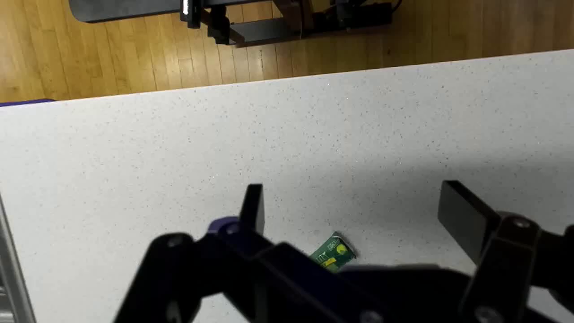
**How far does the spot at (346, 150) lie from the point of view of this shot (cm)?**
46.8 cm

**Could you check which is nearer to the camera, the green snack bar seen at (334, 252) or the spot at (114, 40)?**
the green snack bar seen at (334, 252)

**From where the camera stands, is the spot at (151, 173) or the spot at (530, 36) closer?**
the spot at (151, 173)

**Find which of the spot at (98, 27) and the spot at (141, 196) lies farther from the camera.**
the spot at (98, 27)

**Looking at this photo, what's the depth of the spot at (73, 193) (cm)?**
54.2 cm

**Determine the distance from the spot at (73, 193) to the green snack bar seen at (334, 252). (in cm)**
43.5 cm

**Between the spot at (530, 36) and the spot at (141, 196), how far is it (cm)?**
135.7 cm

